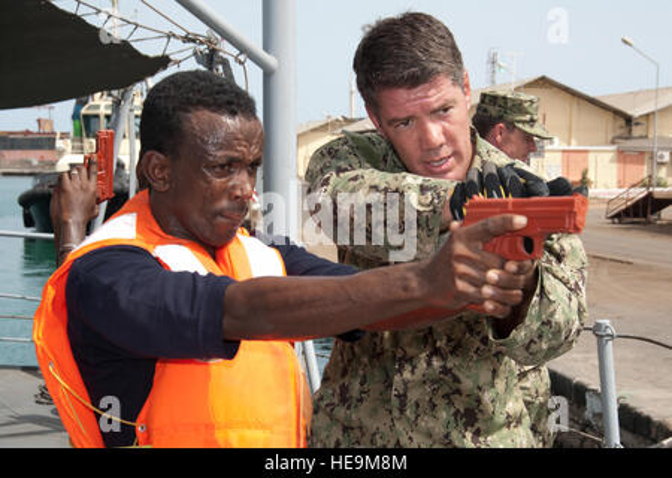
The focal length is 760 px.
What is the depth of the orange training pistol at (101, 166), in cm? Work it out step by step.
Endpoints: (100, 130), (99, 203)
Actual size ≈ 24.7 cm
Apparent size = √((100 - 99)² + (203 - 130)²) = 73 px
Depth = focal length × actual size / apparent size = 760 × 24.7 / 73 = 257.2 cm
